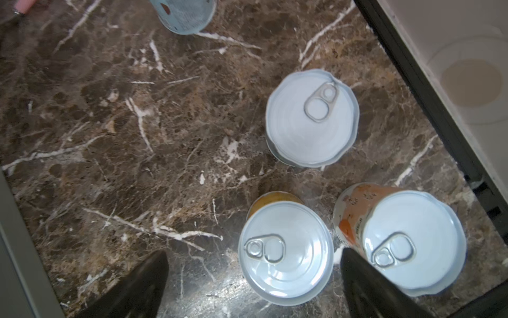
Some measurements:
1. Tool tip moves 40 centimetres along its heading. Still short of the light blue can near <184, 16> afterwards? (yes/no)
No.
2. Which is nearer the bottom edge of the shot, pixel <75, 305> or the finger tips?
Pixel <75, 305> is nearer the bottom of the shot than the finger tips.
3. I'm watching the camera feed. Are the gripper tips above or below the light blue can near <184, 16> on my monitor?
In the photo, the gripper tips are below the light blue can near <184, 16>.
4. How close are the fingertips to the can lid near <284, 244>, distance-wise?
About 5.8 centimetres from the can lid near <284, 244>.
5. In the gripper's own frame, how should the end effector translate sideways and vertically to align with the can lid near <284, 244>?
You'd move 2.7 centimetres to the right and 3.6 centimetres down.
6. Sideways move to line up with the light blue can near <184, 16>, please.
That's 7.3 centimetres to the left.
